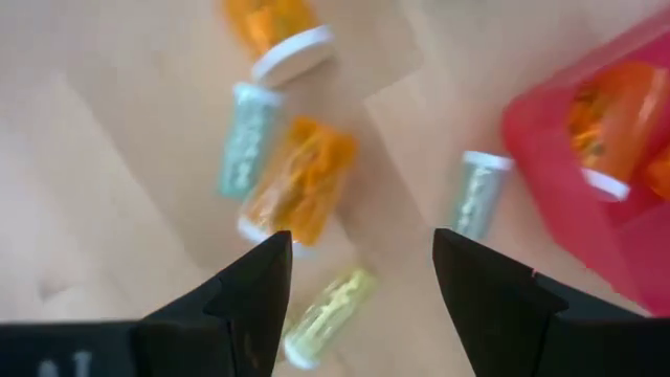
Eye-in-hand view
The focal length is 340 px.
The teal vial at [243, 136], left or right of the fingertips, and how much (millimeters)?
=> left: 62 millimeters
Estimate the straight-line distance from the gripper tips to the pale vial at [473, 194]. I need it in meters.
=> 0.113 meters
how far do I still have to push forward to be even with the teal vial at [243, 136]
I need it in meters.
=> 0.088 meters
